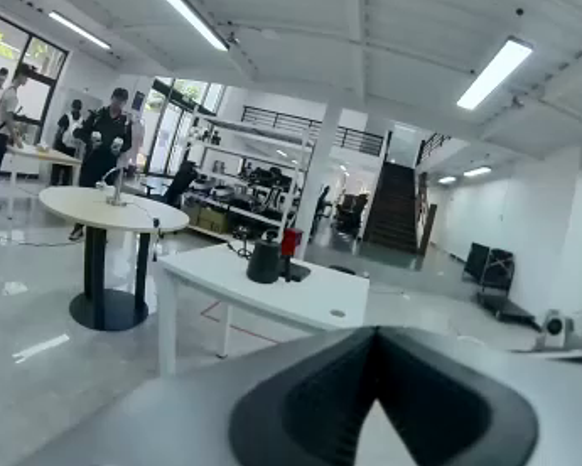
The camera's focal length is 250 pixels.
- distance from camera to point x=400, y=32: 1.795 meters
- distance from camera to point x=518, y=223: 3.163 meters
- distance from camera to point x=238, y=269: 1.101 meters
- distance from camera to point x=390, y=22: 1.714 meters
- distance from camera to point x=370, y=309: 2.731 meters
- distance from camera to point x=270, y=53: 3.113 meters
